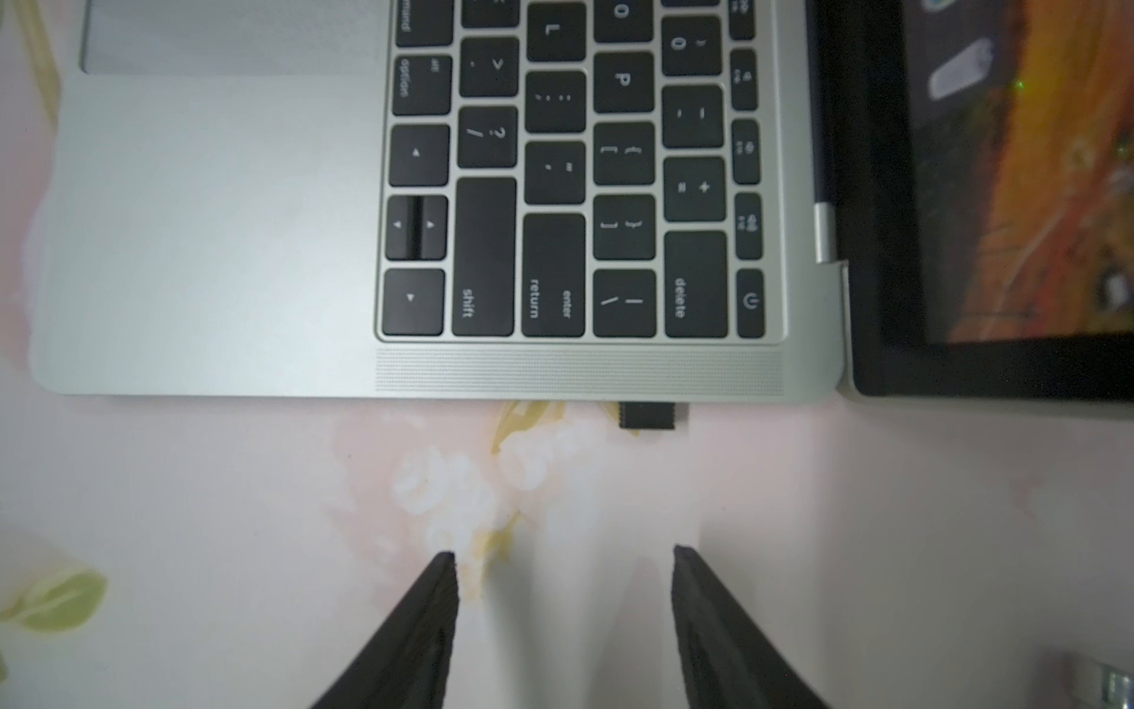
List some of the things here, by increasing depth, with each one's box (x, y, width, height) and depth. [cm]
silver laptop: [31, 0, 1103, 402], 10.6 cm
silver metal object: [30, 0, 814, 402], 10.9 cm

